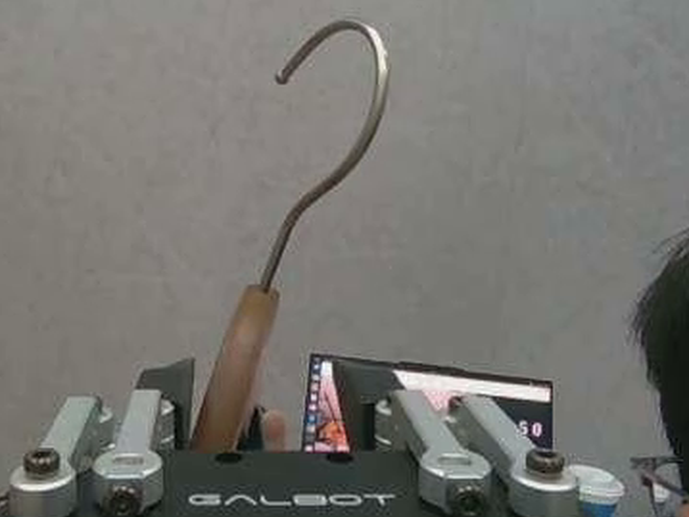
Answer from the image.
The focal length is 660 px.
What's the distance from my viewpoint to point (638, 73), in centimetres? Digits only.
110.7

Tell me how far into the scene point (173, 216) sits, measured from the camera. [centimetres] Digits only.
105.6

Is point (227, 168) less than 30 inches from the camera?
No.

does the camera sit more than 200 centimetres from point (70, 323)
No.

